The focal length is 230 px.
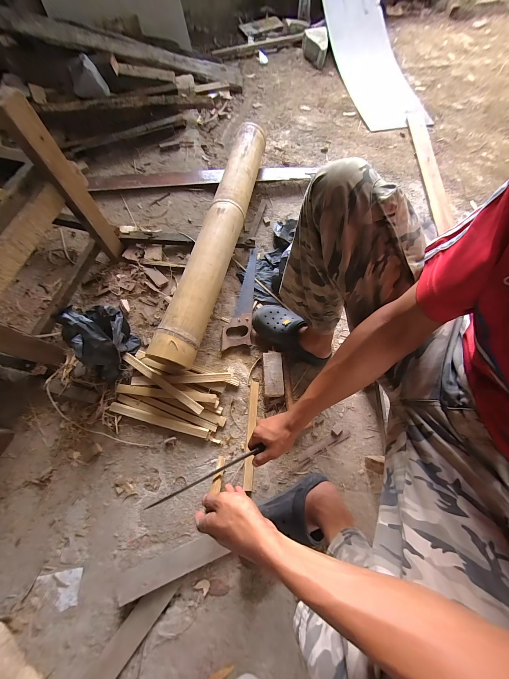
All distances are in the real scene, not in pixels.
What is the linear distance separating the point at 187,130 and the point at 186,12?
0.686 metres

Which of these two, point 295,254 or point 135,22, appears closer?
point 295,254

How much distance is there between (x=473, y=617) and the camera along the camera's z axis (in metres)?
0.203

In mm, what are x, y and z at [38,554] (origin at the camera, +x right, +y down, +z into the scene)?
(-502, 499, 538)

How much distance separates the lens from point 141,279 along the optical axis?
0.775 metres

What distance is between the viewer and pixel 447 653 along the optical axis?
0.185m

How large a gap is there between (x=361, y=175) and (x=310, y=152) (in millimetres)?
1035

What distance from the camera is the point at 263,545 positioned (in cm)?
27.0

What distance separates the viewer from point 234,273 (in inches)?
32.96

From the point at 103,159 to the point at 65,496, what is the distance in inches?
46.54

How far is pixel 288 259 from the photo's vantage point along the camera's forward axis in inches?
22.04

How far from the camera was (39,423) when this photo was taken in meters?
0.629

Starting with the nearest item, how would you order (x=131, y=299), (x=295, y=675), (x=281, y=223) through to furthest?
(x=295, y=675) < (x=131, y=299) < (x=281, y=223)

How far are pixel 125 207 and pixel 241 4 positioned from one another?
1338mm

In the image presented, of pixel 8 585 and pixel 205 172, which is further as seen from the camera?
pixel 205 172

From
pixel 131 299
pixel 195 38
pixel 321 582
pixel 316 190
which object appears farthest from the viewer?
pixel 195 38

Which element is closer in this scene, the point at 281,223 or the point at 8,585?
the point at 8,585

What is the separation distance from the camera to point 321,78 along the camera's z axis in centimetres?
132.1

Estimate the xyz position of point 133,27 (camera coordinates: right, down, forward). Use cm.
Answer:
(-53.1, -136.7, 101.4)

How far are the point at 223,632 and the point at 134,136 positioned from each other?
1586mm

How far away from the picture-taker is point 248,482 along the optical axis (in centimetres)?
57.4

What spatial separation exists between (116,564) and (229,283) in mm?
811

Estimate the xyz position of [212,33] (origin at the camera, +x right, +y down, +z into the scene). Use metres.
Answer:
(-0.218, -1.572, 1.193)
